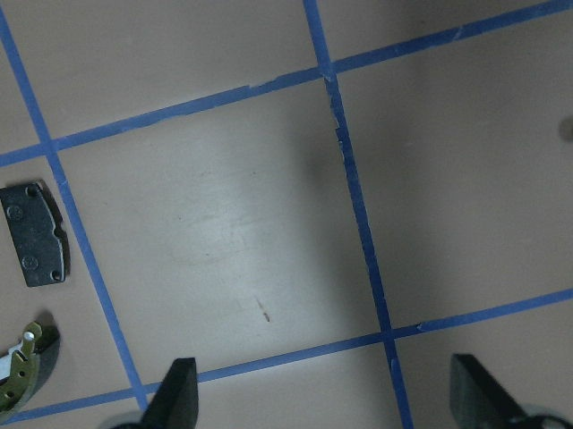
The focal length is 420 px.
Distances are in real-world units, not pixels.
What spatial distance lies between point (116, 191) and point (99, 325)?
0.424ft

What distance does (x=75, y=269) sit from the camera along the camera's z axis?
37.2 cm

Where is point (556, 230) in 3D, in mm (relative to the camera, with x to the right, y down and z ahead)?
(229, 12, 355)

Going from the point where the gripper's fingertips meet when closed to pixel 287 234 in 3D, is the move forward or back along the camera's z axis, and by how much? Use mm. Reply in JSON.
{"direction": "forward", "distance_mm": 201}

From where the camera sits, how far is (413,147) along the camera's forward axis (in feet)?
1.12

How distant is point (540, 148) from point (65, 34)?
394 millimetres

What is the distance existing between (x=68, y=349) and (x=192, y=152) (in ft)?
0.73

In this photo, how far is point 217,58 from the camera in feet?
1.08

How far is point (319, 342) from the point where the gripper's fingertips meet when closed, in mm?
232

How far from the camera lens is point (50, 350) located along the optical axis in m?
0.38

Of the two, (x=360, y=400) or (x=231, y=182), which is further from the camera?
(x=360, y=400)

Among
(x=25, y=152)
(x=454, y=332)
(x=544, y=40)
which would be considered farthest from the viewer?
(x=454, y=332)

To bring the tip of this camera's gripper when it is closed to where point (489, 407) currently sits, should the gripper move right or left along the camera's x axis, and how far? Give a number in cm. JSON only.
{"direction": "right", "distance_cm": 4.4}

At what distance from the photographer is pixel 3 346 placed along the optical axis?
0.39 m

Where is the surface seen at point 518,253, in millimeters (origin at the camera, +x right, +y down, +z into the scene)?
(200, 32, 361)

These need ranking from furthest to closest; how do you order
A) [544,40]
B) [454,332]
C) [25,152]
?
1. [454,332]
2. [25,152]
3. [544,40]

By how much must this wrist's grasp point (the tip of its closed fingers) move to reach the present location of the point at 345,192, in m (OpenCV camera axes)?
(0.035, -0.077, 0.192)

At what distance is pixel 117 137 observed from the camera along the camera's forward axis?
346mm

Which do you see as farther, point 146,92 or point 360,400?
point 360,400

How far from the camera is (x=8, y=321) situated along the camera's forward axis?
0.39 m

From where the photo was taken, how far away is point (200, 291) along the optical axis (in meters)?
0.38

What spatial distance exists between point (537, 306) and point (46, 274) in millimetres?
437

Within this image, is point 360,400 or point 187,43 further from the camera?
point 360,400

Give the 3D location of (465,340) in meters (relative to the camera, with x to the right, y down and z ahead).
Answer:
(0.161, 0.114, 0.380)

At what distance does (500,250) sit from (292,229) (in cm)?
18.2

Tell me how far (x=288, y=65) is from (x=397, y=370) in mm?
289

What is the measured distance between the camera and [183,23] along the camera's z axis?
325 millimetres
